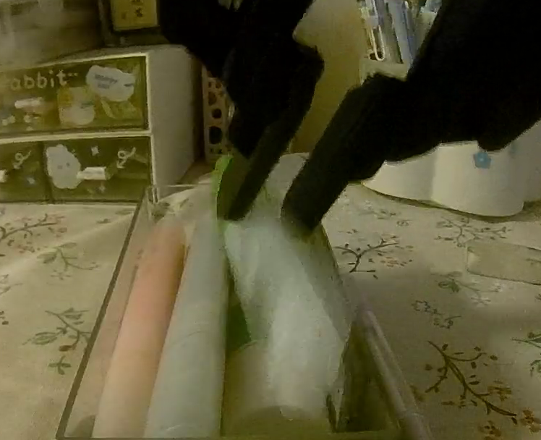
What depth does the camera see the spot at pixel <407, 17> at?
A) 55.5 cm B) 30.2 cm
B) 30.2 cm
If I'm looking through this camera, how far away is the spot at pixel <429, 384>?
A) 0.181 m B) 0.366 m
A) 0.181 m
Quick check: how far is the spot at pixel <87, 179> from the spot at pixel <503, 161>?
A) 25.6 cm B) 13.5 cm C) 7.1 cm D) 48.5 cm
A) 25.6 cm
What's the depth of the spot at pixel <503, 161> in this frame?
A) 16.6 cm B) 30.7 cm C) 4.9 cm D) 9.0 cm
B) 30.7 cm
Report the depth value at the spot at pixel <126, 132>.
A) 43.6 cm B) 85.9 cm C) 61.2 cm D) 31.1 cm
D) 31.1 cm
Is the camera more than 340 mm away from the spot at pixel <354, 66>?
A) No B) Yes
B) Yes
